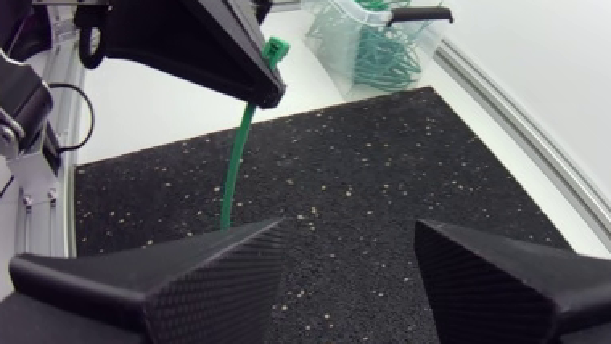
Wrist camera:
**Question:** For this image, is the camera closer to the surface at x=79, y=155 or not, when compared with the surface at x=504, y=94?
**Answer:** yes

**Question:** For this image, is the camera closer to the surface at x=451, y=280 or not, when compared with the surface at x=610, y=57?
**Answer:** yes

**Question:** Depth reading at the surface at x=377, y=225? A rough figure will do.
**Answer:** 42 cm

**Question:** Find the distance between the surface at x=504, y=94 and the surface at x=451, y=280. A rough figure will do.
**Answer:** 61 cm

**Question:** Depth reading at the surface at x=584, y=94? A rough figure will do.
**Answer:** 44 cm

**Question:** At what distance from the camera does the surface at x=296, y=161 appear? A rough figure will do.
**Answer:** 48 cm

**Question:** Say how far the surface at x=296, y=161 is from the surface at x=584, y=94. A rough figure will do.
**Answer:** 46 cm

